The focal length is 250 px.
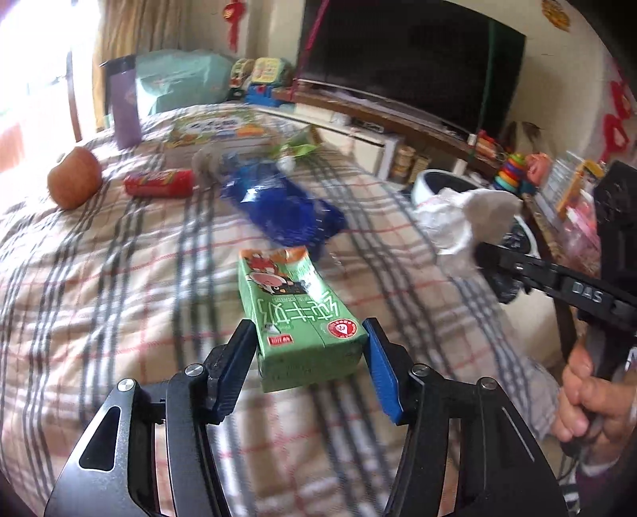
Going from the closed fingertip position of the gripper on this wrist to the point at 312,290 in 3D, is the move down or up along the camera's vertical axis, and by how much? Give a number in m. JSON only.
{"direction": "up", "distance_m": 0.020}

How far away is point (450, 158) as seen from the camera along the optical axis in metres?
1.050

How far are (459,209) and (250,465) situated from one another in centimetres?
19.5

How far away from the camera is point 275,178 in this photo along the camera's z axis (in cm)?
18.6

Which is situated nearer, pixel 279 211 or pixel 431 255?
pixel 279 211

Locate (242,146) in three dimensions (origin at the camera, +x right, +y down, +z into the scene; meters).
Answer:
(-0.093, -0.168, 0.320)

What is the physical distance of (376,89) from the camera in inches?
41.57

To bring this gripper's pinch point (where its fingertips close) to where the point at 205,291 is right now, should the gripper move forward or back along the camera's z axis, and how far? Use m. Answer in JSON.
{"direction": "forward", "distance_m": 0.033}

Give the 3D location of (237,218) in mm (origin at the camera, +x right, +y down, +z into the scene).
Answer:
(-66, -42, 226)

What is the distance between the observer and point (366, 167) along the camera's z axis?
3.817 feet

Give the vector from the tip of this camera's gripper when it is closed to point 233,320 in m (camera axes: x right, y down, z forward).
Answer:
(-0.048, 0.004, 0.025)

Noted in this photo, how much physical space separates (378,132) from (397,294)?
1.206 m

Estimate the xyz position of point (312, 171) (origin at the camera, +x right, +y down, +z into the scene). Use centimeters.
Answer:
(0.8, -11.9, 30.8)

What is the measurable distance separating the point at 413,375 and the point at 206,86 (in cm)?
185.8

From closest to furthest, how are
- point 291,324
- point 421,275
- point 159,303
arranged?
point 291,324, point 159,303, point 421,275

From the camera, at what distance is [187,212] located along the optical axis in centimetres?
22.5

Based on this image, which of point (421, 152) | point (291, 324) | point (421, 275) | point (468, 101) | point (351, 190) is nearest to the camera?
point (291, 324)

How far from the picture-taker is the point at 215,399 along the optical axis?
0.214ft

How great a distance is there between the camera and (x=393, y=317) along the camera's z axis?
0.173 meters

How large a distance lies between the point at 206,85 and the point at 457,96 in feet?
5.031

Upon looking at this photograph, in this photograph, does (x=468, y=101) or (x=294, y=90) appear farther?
(x=294, y=90)

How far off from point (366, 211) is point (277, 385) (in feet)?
0.687

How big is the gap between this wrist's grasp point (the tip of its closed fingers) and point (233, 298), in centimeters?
6.3

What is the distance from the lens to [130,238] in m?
0.191

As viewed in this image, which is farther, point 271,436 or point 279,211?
point 279,211

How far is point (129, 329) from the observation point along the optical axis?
0.133m

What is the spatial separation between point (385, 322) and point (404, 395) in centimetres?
10.7
